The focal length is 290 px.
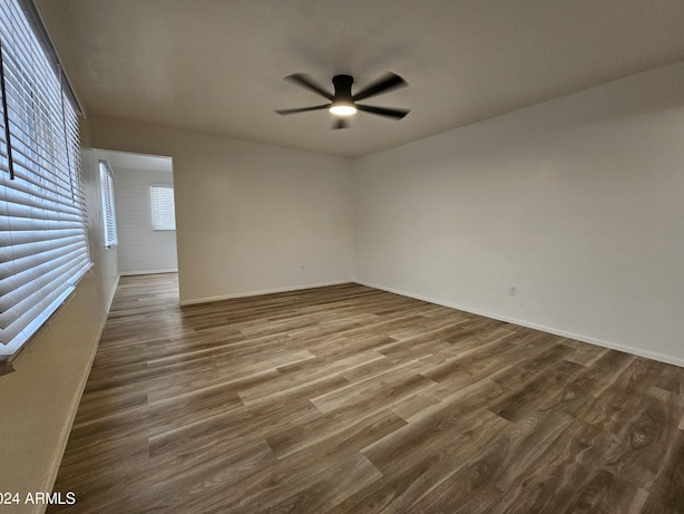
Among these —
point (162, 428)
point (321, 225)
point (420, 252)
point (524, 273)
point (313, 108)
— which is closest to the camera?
point (162, 428)

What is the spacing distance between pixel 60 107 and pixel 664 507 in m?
3.99

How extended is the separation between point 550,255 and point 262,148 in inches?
171

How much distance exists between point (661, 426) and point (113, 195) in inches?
330

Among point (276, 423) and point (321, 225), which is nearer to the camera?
point (276, 423)

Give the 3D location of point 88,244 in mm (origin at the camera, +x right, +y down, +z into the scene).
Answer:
(-2407, -116, 2713)

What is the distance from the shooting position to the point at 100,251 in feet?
12.0

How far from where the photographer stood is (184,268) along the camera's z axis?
13.9ft

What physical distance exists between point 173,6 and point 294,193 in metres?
3.43

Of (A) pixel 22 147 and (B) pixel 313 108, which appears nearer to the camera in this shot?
(A) pixel 22 147

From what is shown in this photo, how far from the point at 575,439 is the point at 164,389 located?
2.65 metres

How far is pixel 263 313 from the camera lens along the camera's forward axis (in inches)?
152

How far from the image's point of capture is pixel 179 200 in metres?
4.13

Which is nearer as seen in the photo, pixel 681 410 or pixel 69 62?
pixel 681 410

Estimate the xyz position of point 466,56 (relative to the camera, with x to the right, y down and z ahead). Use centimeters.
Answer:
(99, -160, 228)

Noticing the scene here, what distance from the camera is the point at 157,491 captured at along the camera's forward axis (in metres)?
1.29

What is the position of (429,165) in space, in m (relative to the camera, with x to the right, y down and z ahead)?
(1.34, -1.40, 4.39)

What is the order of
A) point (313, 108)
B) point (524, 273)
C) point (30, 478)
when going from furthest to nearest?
point (524, 273) → point (313, 108) → point (30, 478)

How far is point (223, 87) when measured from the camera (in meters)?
2.77

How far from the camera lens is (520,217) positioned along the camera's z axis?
3.39 meters

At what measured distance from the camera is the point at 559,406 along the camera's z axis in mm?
1907

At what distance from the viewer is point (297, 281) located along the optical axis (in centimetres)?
536

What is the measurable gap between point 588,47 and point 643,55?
1.73 feet
